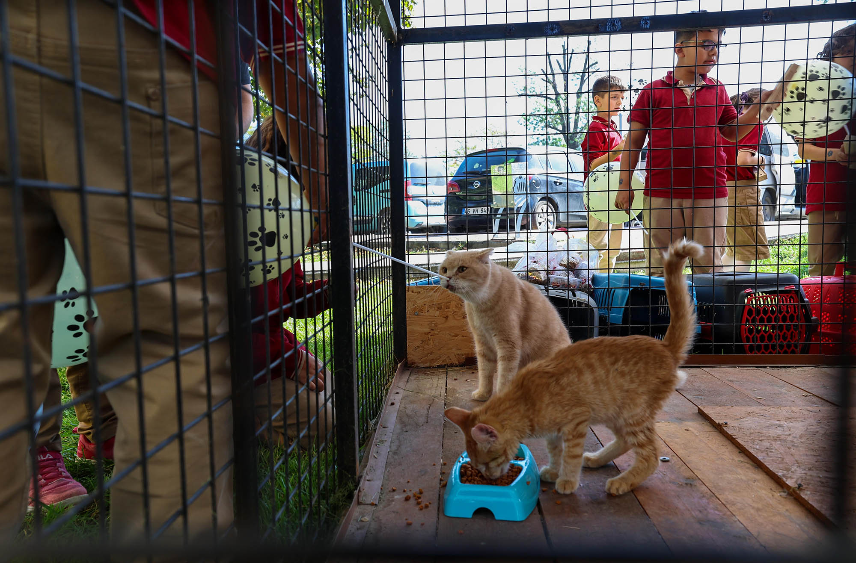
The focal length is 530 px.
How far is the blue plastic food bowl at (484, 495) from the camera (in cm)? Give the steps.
Endpoints: (446, 484), (540, 484)
True size ≈ 31.9 cm
Size in pixels = 540 - 446 = 94 px
Depth = focal length × true size / size in pixels = 530 × 31.9 / 94 = 179.9 cm
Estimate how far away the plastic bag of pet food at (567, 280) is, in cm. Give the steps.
Endpoints: (549, 280), (586, 282)
True size ≈ 27.5 cm
Size in pixels = √((586 - 549)² + (282 - 280)²) = 37 px
Depth = focal length × true size / size in pixels = 530 × 27.5 / 37 = 393.9 cm
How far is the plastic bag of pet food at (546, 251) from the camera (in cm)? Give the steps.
Endpoints: (555, 237), (540, 266)
True size ≈ 24.6 cm
Size in pixels = √((555 - 540)² + (266 - 237)²) = 33 px
Depth = focal length × true size / size in pixels = 530 × 24.6 / 33 = 395.1 cm
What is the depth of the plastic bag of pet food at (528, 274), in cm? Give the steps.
Endpoints: (512, 269), (547, 278)
True size ≈ 27.3 cm
Size in pixels = √((547 - 512)² + (278 - 269)²) = 36 px
Depth = focal length × true size / size in pixels = 530 × 27.3 / 36 = 401.9 cm
